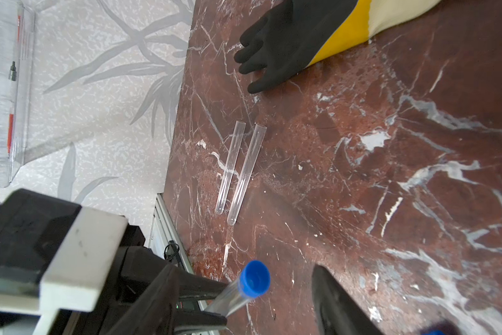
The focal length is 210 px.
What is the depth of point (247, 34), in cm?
29.3
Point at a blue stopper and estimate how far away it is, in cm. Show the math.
Pixel: (255, 278)
Endpoints: (242, 270), (267, 288)
Apparent size = sqrt((267 - 242)^2 + (288 - 270)^2) = 31 px
Actual size: about 1.6 cm
Distance = focal length * actual size / apparent size = 210 * 1.6 / 31 = 10.8 cm
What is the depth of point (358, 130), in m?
0.185
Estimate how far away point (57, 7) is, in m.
0.484
